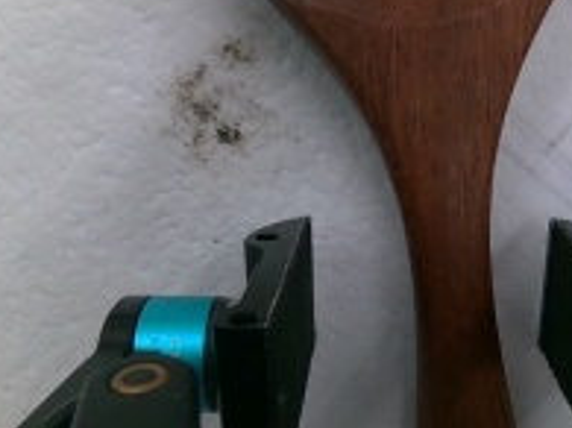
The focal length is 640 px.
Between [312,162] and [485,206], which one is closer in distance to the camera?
[485,206]

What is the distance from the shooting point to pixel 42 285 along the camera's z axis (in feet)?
0.37

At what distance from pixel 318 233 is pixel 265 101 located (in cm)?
2.3

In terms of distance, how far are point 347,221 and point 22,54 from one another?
59mm

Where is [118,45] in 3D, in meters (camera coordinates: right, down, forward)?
(-0.026, -0.027, 0.107)

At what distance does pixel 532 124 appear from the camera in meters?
0.10

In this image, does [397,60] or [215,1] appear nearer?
[397,60]

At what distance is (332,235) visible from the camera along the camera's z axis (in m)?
0.10

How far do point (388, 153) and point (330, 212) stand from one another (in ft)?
0.08

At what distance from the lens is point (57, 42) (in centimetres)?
10.8

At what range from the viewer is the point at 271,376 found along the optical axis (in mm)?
69

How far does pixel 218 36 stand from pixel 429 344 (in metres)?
0.06

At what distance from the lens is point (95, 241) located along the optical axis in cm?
11.0

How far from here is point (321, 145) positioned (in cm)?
10.4

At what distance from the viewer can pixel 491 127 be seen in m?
0.08

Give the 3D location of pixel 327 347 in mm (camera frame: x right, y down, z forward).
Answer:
(7, 23, 107)

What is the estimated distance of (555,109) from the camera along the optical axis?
0.10m

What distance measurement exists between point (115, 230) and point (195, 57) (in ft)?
0.10

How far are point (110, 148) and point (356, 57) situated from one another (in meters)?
0.05

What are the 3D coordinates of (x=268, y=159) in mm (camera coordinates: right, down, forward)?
(-2, -9, 106)

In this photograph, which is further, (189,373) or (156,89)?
(156,89)
